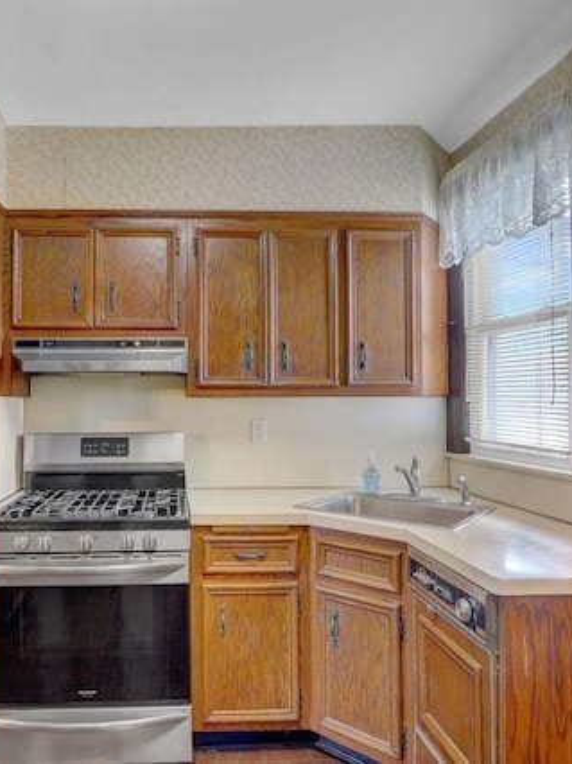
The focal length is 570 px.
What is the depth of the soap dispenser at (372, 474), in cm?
259.0
